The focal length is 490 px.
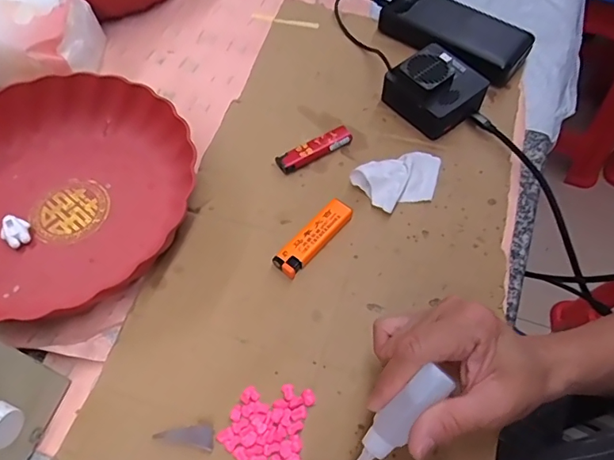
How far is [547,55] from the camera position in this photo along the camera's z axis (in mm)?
549

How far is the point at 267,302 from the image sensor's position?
0.39 meters

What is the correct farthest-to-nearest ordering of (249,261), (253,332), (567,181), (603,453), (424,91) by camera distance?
(567,181), (424,91), (249,261), (253,332), (603,453)

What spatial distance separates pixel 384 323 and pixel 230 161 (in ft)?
0.75

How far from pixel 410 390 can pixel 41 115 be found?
1.423 feet

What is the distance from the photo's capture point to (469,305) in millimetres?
274

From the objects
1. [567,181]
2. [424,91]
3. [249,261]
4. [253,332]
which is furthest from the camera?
[567,181]

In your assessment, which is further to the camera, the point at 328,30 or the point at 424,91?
the point at 328,30

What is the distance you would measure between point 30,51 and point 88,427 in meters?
0.35

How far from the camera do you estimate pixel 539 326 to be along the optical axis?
1176mm

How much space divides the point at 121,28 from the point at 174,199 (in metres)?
0.26

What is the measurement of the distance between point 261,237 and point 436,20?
30.8cm

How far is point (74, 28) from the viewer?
0.50 m

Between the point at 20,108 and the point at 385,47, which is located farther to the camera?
the point at 385,47

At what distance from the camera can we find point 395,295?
394 millimetres

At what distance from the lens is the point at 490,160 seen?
0.47m

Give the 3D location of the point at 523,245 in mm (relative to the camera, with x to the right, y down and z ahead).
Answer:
(191, 15, 424)

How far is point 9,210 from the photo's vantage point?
1.489 feet

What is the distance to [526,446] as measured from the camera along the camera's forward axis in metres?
0.35

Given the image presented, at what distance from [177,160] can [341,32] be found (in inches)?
9.62

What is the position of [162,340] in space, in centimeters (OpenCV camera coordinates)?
(-11.2, 8.7, 37.7)

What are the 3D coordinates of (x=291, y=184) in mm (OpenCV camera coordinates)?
(-14, -40, 457)

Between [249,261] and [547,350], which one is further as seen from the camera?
[249,261]
